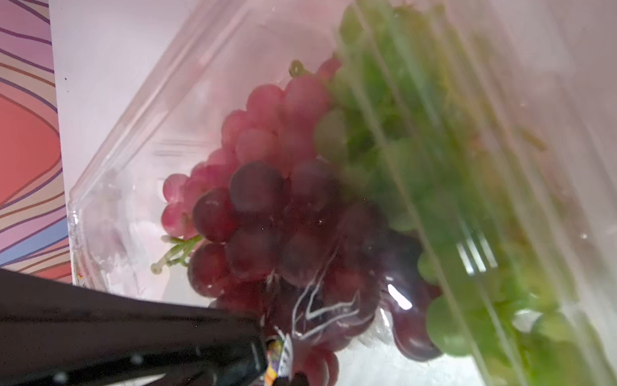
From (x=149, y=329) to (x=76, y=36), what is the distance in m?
0.34

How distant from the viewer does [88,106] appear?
333mm

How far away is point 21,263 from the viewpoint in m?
0.45

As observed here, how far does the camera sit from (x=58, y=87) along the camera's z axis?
36.8cm

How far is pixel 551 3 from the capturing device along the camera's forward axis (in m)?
0.11

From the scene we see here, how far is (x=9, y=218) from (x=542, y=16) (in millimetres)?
568

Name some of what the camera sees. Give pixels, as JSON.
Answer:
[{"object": "box", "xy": [350, 188]}, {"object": "small round sticker", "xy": [279, 358]}]

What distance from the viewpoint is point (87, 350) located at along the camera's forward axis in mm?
79

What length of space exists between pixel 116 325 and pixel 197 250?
5.8 cm

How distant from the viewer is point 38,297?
8.4cm

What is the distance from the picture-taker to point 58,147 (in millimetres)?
453

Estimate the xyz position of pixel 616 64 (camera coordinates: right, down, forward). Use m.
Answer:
(0.093, -0.036, 0.109)

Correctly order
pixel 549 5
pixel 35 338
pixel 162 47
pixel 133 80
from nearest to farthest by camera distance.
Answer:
pixel 35 338, pixel 549 5, pixel 162 47, pixel 133 80

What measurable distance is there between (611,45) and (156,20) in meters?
0.26

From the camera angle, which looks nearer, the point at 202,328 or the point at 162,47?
the point at 202,328

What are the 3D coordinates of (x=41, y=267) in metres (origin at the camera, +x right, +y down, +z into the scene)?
(-0.384, 0.100, 0.475)

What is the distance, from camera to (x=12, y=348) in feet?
0.24

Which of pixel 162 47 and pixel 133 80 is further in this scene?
pixel 133 80
